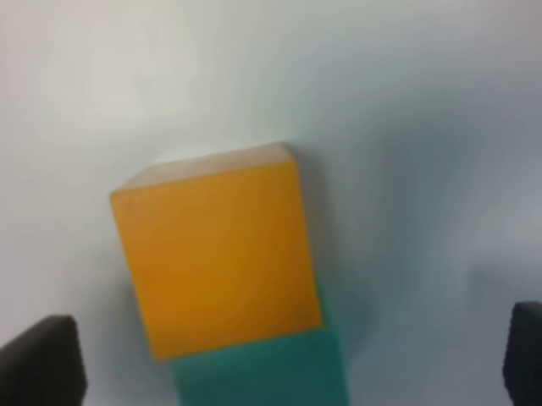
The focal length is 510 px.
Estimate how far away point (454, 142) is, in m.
0.16
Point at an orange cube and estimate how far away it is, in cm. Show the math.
Pixel: (212, 226)
Opposite edges: (129, 268), (305, 233)
Apparent size = √((305 - 129)² + (268 - 233)²) = 179 px
Physical size ≈ 4.0 cm
Depth = focal length · physical size / apparent size = 510 · 4.0 / 179 = 11.4 cm
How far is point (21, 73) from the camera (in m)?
0.14
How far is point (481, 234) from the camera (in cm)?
16.7
